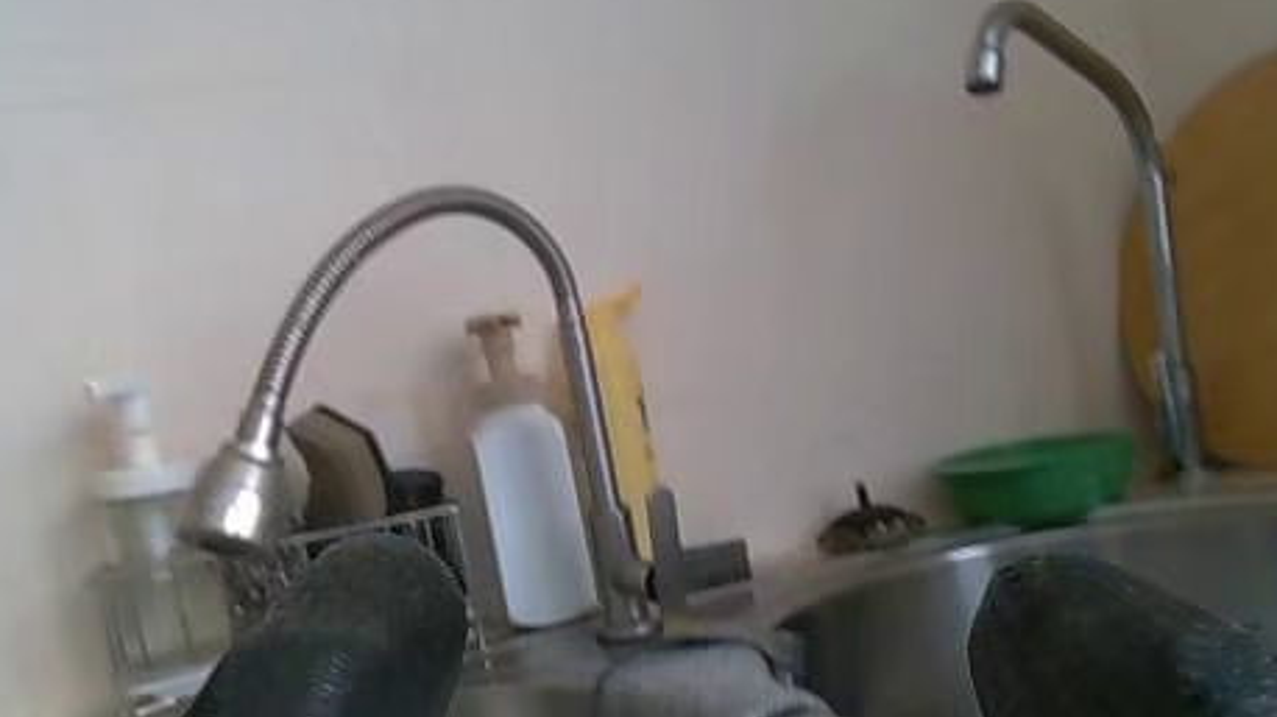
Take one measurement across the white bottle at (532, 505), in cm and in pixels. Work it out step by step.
Actual size ~ 19.0 cm
Edges: (493, 316), (557, 622)
Size in the image = sqrt((557 - 493)**2 + (622 - 316)**2) = 313 px
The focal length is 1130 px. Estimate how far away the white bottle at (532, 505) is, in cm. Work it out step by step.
Depth = focal length * actual size / size in the image = 1130 * 19.0 / 313 = 68.6 cm
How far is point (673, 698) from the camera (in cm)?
52.2
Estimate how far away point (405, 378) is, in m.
0.71
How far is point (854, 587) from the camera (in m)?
0.70
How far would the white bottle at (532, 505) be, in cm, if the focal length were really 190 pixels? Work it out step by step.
Depth = focal length * actual size / size in the image = 190 * 19.0 / 313 = 11.5 cm
